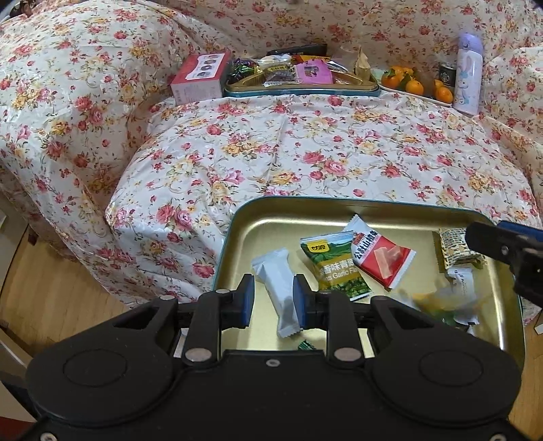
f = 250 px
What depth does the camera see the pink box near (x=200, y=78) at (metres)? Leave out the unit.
0.406
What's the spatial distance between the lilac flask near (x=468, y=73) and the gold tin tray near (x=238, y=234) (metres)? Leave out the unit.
0.576
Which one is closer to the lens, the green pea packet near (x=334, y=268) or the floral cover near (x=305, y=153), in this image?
green pea packet
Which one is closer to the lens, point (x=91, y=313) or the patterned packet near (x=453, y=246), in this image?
patterned packet near (x=453, y=246)
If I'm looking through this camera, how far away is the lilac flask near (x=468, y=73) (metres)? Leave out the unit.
0.354
